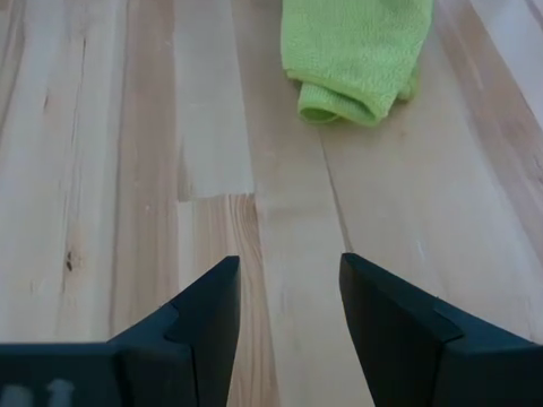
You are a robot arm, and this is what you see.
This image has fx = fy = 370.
<question>Determine whether the surface at 339,356 or the surface at 308,209 is closer to the camera. Format: JSON</question>
<answer>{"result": "surface at 339,356"}</answer>
<question>For this image, is the camera closer to the surface at 387,119 or not, when compared with the surface at 183,332? Format: JSON</question>
<answer>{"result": false}</answer>
<question>Depth comparison between the surface at 240,167 and the surface at 373,317: which is farther? Format: JSON</question>
<answer>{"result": "surface at 240,167"}</answer>
